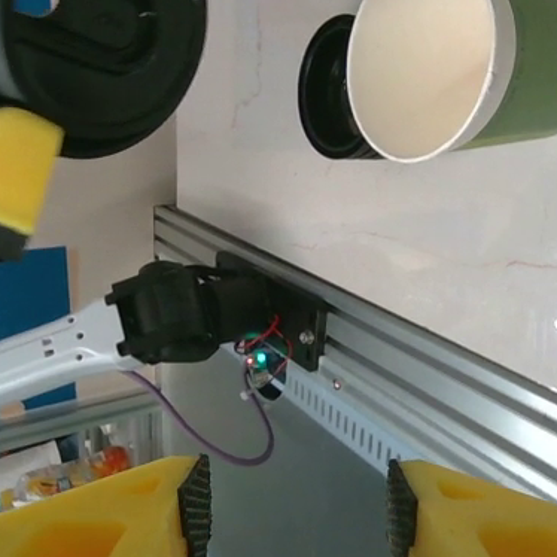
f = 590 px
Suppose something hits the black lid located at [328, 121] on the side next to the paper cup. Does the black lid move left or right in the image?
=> Left
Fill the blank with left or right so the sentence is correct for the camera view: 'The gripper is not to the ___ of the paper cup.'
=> Right
